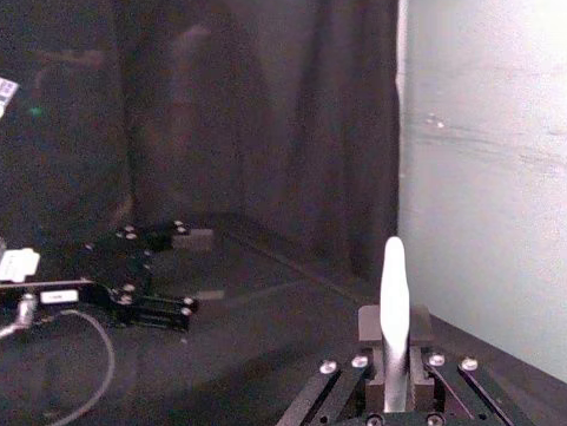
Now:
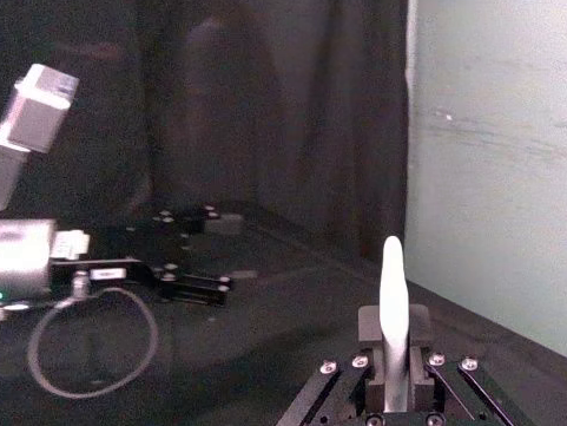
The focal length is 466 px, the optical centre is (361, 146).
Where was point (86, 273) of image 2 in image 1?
[34, 296]
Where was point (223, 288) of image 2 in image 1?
[186, 311]
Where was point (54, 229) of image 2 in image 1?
[2, 248]
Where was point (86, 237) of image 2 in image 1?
[36, 257]
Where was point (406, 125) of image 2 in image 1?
[396, 133]
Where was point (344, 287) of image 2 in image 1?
[327, 304]
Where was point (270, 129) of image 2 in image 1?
[256, 137]
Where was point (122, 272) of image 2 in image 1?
[74, 294]
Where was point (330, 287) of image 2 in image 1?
[312, 304]
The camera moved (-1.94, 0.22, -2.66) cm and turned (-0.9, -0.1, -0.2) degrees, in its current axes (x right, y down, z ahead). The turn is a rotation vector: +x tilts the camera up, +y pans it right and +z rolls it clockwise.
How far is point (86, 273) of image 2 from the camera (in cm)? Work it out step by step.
In image 1: (34, 296)
Lens distortion: small
Without the rotation = (34, 296) rotated by (0.9, 0.1, 0.2) degrees = (36, 287)
Disparity in x = 36 - 86 = -50 px
Pixels from centre = 36 - 361 = -325 px
Depth = (focal length · move right - pixels from centre · move ahead) / disparity = (466 · (-1.94) - (-325) · (-2.66)) / (-50) = (-904.04 - 864.5) / (-50) = -1768.54 / (-50) = 35.4 cm
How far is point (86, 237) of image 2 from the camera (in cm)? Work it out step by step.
In image 1: (36, 257)
Lens distortion: small
Without the rotation = (36, 257) rotated by (0.9, 0.1, 0.2) degrees = (38, 248)
Disparity in x = 38 - 86 = -48 px
Pixels from centre = 38 - 361 = -323 px
Depth = (focal length · move right - pixels from centre · move ahead) / disparity = (466 · (-1.94) - (-323) · (-2.66)) / (-48) = (-904.04 - 859.18) / (-48) = -1763.22 / (-48) = 36.7 cm
